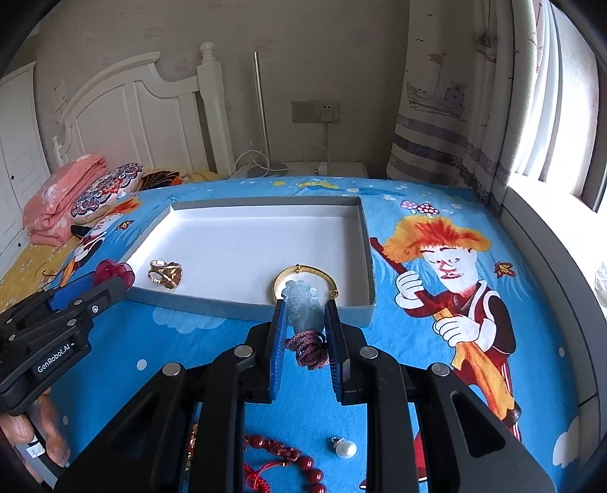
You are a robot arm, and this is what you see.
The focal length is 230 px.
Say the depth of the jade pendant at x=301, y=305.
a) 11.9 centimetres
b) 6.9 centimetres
a

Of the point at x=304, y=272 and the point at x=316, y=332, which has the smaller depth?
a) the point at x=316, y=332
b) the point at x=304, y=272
a

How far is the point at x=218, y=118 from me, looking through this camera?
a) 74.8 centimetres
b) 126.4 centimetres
a

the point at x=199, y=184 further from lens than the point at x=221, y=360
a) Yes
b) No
a

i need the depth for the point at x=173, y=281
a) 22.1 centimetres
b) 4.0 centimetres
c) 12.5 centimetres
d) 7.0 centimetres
a

